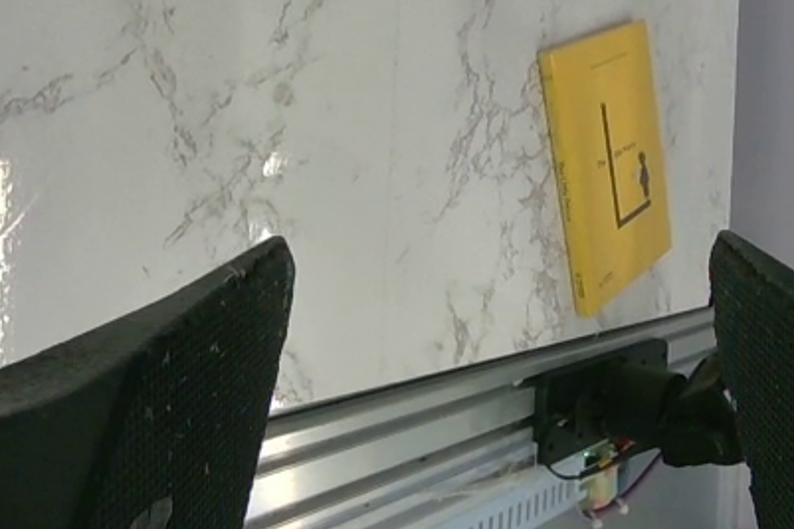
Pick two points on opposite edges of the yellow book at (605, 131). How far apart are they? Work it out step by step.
True span ≈ 21.1 cm
Opposite edges: (591, 37), (628, 282)
Span in the image = sqrt((628 - 591)^2 + (282 - 37)^2) = 248 px
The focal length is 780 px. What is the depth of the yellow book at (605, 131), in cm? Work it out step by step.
Depth = focal length * true span / span in the image = 780 * 21.1 / 248 = 66.4 cm
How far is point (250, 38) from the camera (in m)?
0.391
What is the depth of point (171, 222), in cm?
36.2
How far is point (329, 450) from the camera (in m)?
0.436
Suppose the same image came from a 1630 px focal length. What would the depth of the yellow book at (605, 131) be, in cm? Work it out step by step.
Depth = focal length * true span / span in the image = 1630 * 21.1 / 248 = 138.7 cm
